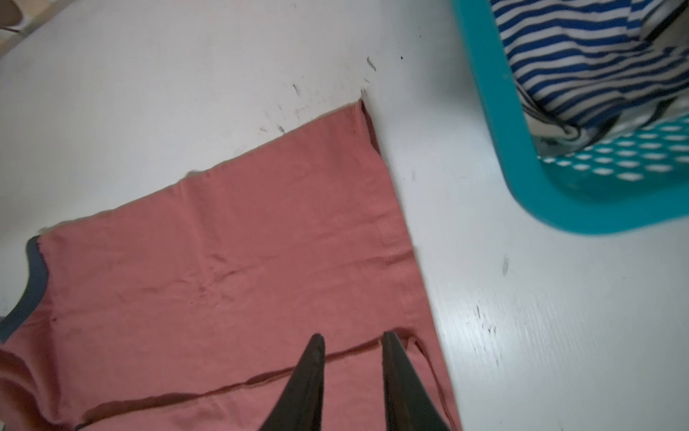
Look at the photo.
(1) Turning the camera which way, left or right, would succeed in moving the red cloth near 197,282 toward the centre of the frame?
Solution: left
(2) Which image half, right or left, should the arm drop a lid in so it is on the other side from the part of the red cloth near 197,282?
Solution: right
